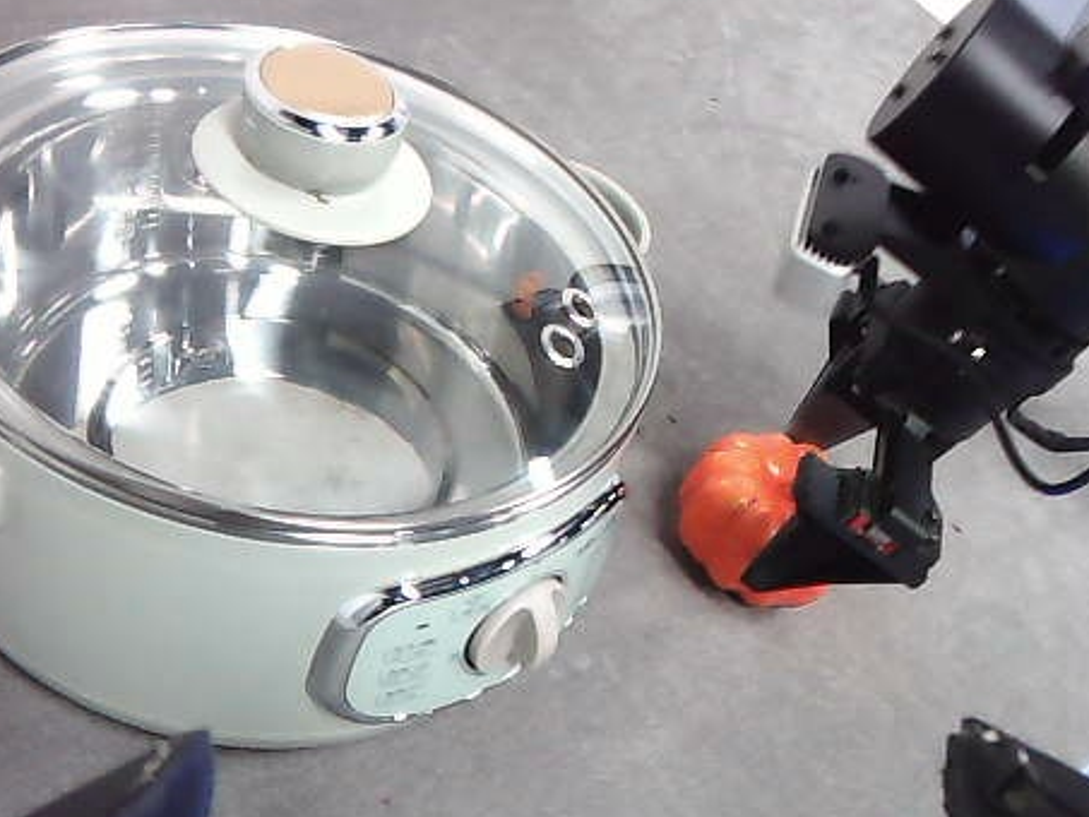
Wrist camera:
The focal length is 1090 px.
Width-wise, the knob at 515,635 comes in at 0.036 metres.
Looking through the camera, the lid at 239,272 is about 0.450 metres away.
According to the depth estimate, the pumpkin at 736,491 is 0.481 metres from the camera.
